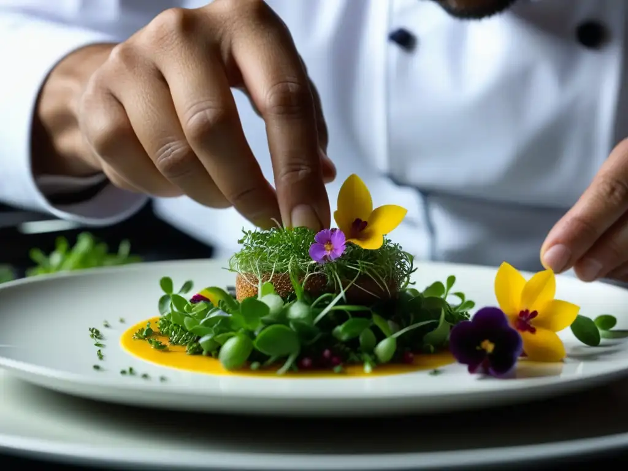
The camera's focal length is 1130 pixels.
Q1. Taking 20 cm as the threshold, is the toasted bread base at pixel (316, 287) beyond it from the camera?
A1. yes

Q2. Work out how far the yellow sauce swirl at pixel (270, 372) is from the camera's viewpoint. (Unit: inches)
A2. 14.7

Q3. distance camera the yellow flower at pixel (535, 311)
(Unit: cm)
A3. 40.5

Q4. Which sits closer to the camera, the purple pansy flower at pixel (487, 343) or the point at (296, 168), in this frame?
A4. purple pansy flower at pixel (487, 343)

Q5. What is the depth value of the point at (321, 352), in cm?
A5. 38.3

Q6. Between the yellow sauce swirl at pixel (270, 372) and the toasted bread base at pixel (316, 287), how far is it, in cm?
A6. 6.5

